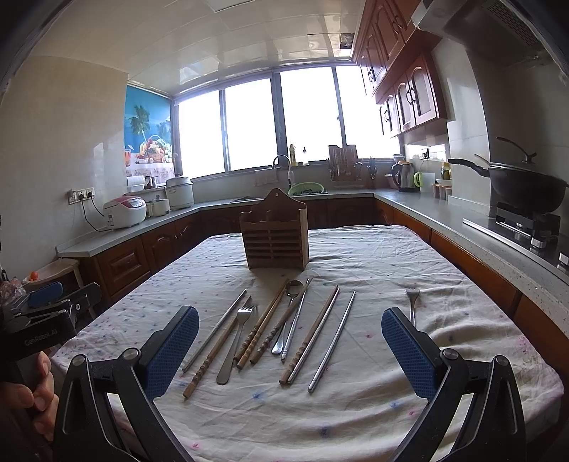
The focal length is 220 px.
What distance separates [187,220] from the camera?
1.584 meters

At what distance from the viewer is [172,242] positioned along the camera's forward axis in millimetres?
1402

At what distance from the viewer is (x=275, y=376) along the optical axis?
21.8 centimetres

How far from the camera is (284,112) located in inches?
82.48

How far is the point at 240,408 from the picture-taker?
17.3 centimetres

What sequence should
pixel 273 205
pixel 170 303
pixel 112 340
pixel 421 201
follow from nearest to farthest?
pixel 112 340 → pixel 170 303 → pixel 273 205 → pixel 421 201

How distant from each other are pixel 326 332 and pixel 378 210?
4.259 ft

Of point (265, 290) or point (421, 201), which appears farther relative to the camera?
point (421, 201)

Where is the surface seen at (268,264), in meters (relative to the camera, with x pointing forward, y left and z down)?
(0.519, 0.050, 0.050)

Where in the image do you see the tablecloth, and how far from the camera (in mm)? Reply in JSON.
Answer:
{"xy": [356, 402], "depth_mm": 168}

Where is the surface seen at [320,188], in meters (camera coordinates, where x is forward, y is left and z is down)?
(1.835, -0.266, -0.481)

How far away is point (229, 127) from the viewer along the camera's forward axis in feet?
7.301

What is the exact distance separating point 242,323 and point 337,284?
0.649 ft

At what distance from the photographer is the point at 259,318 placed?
1.070 ft

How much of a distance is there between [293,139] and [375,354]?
231.0cm

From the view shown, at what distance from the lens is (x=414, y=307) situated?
11.79 inches

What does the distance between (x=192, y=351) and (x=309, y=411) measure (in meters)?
0.180

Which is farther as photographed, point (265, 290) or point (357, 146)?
point (357, 146)
